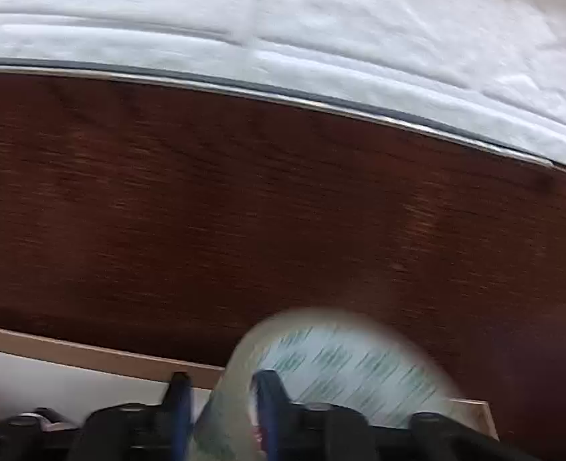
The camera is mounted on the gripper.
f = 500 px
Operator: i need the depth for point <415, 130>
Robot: It's about 171mm away.
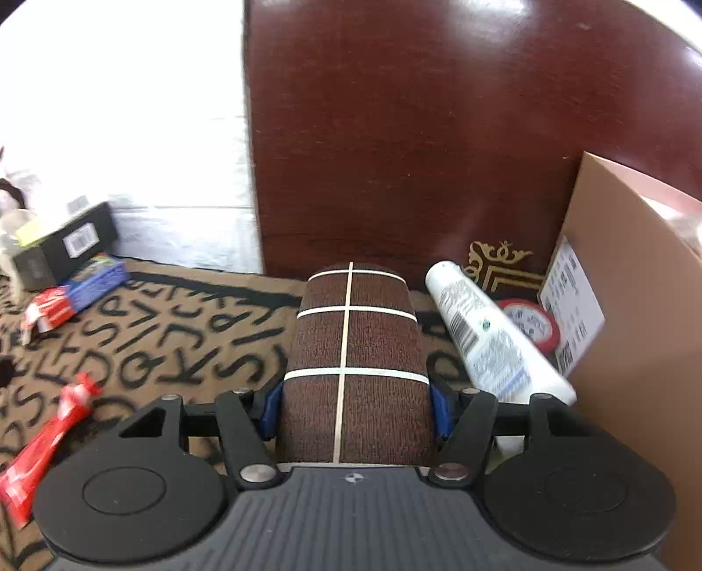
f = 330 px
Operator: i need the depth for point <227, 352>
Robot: It's about 179mm away.
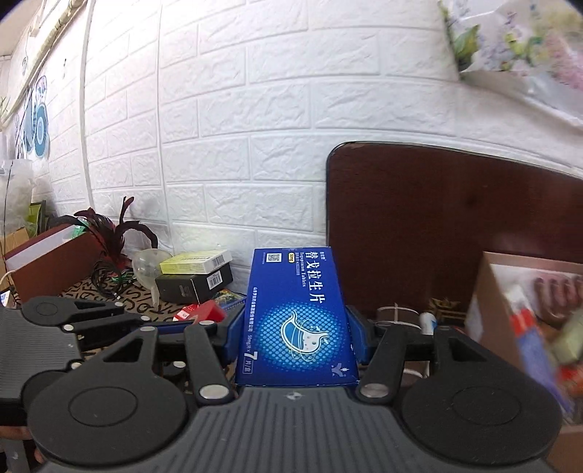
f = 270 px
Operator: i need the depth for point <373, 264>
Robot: It's about 361mm away.
